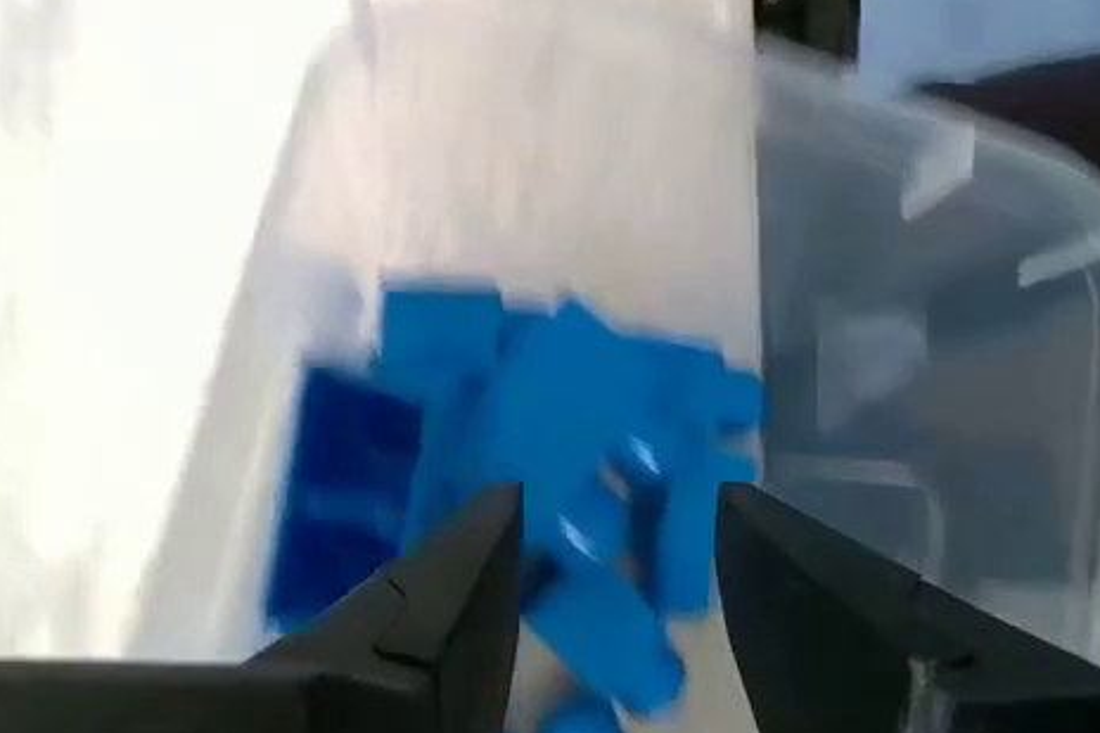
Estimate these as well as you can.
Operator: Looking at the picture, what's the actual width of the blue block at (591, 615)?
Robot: Something like 3.1 centimeters.
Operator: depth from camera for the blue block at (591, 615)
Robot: About 23.5 centimeters.
